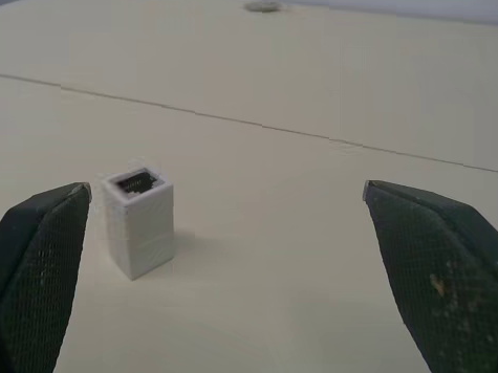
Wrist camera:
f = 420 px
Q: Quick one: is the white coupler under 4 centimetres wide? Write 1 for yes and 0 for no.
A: 1
